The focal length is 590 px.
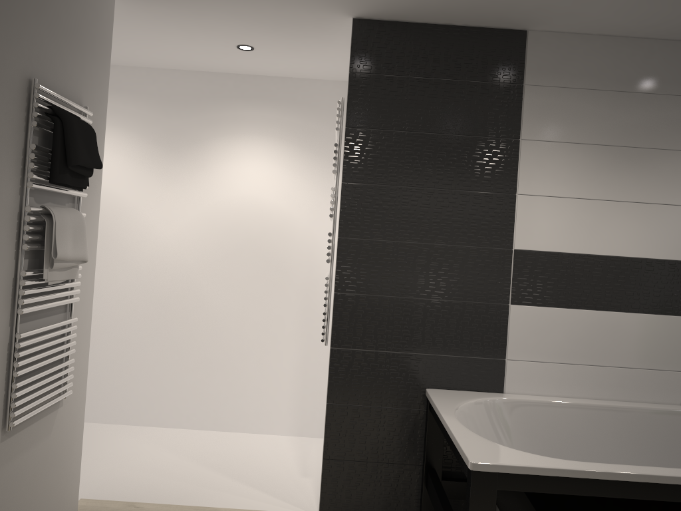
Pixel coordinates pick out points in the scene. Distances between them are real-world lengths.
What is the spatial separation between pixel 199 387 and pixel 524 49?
3024 millimetres

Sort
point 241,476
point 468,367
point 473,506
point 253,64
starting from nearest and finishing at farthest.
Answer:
point 473,506, point 468,367, point 241,476, point 253,64

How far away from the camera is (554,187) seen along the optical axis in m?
2.99

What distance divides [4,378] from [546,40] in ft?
9.38

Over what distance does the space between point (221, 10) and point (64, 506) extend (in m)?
2.51

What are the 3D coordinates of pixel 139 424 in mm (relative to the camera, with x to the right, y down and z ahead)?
(-1418, 1329, 4154)

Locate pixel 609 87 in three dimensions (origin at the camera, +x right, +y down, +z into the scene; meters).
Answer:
(1.37, -0.76, 3.00)

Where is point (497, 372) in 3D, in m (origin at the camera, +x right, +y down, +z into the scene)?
(0.79, 0.69, 2.98)

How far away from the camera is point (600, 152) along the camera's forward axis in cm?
300

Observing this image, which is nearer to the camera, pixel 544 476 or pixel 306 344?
pixel 544 476

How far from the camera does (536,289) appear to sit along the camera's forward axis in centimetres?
299

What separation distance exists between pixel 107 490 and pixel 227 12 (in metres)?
2.58

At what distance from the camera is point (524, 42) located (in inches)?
118

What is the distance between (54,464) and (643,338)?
2.86 m

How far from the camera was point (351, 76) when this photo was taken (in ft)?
9.83

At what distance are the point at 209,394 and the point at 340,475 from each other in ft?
4.94

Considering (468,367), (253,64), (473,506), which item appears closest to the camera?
(473,506)

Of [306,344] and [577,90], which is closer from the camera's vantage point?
[577,90]

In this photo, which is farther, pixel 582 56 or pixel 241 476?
pixel 241 476

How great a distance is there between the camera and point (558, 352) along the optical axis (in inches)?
117

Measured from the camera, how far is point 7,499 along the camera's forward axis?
221 cm

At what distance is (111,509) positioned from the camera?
2.89 meters

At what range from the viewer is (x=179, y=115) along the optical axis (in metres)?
4.18
